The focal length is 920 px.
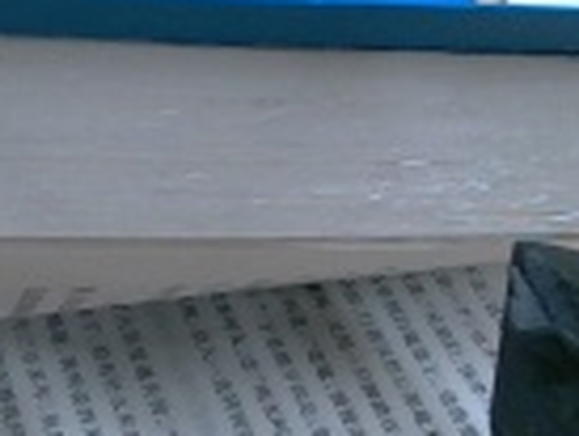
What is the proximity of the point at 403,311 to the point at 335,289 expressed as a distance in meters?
0.015

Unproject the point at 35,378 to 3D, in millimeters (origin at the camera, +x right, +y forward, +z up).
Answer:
(-52, 182, -33)

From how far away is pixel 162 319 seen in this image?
0.196 meters

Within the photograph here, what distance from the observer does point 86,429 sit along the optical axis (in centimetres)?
17.8

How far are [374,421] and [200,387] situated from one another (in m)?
0.036

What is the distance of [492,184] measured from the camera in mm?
117

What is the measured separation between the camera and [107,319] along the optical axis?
0.193 meters

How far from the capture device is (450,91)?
11.6 centimetres

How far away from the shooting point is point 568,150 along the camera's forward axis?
0.400 ft

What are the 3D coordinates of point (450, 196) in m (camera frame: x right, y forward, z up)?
(0.018, 0.115, 0.002)

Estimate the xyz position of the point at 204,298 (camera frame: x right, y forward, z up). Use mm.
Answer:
(-19, 201, -18)

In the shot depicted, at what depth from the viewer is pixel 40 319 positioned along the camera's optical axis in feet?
0.623

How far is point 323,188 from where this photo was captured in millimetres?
107

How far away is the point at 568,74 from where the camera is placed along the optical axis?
4.96 inches
